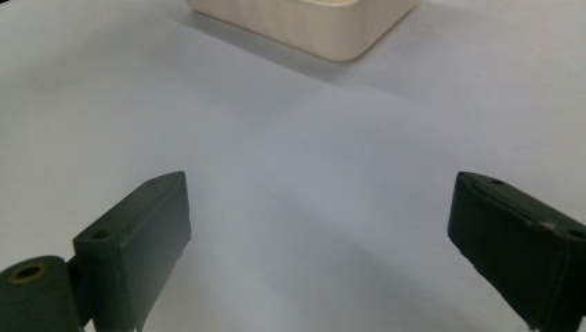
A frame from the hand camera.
Locate the bare white table and estimate the distance from the camera (centimeters).
<290, 145>, 19.0cm
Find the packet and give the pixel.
not in view
Distance of the spot at <554, 197> from the lens? (in centimeters)
around 14.9cm
How far from the camera would you say the spot at <256, 215> is? (in centimeters)
around 16.4cm
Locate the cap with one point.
no cap visible
